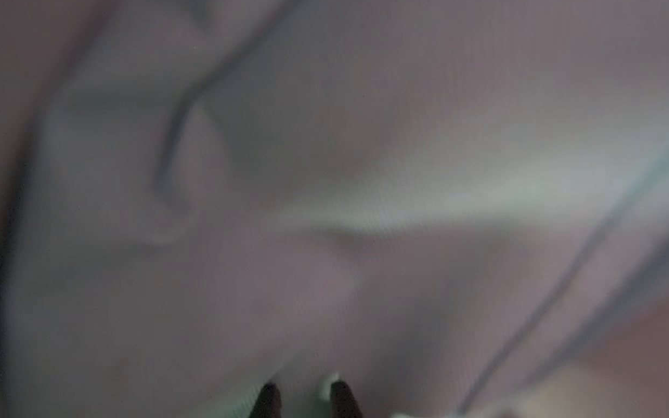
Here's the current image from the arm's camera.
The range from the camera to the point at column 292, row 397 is 11 centimetres.
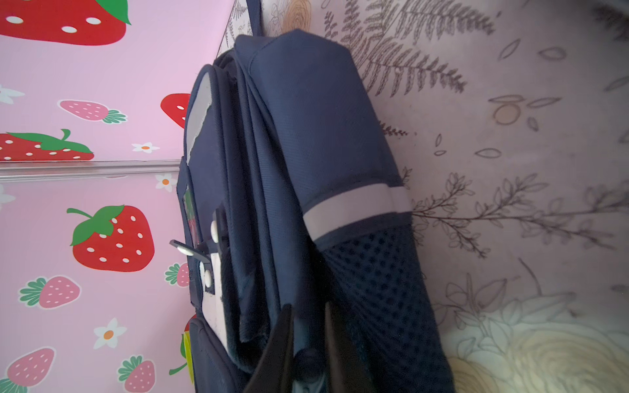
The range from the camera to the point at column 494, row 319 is 9 centimetres.
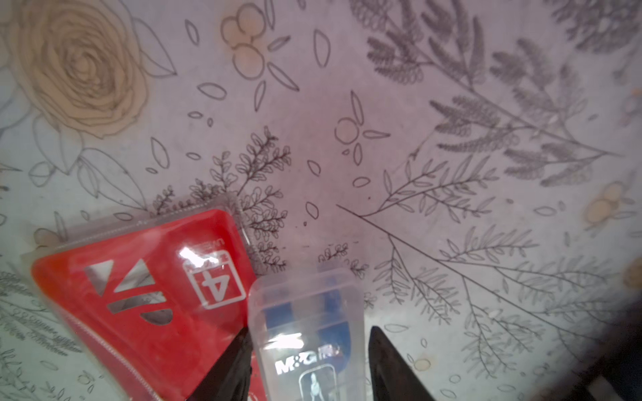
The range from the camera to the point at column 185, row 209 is 8 centimetres.
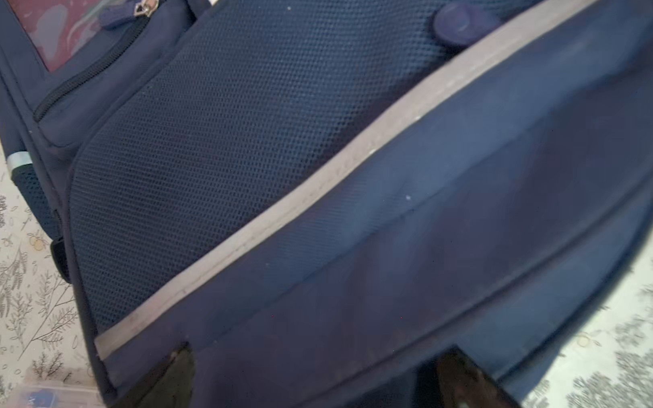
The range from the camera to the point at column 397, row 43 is 9 centimetres.
